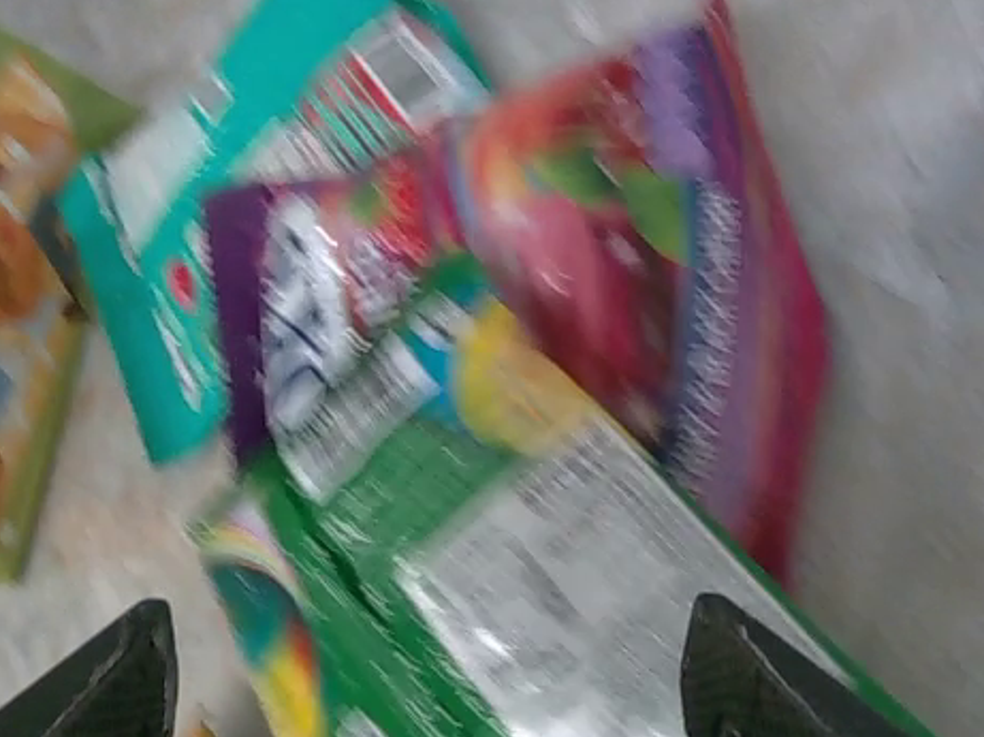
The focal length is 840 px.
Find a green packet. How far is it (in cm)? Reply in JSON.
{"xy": [526, 554], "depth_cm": 14.7}
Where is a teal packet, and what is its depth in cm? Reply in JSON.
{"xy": [346, 63], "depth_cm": 25.4}
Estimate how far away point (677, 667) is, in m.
0.13
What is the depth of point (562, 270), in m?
0.18
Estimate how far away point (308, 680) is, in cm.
17.5
